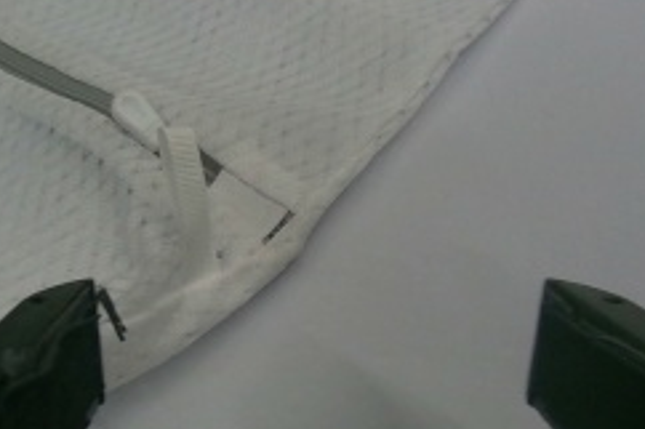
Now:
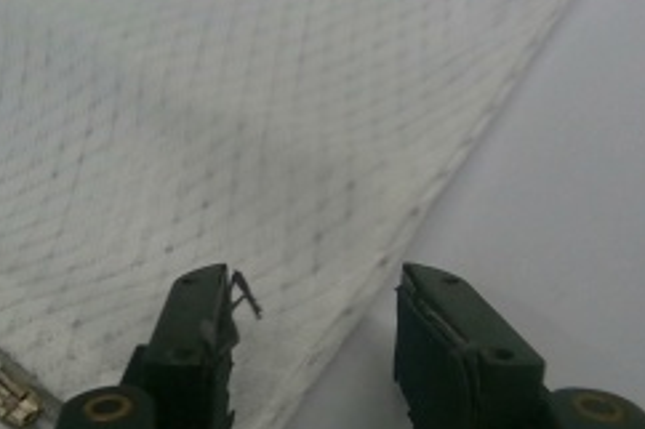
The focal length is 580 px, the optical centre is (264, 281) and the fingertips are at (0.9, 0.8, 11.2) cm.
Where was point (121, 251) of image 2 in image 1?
[245, 82]
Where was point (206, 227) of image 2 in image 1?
[304, 68]
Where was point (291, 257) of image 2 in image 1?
[363, 83]
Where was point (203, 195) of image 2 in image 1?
[302, 50]
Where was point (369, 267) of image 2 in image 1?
[416, 87]
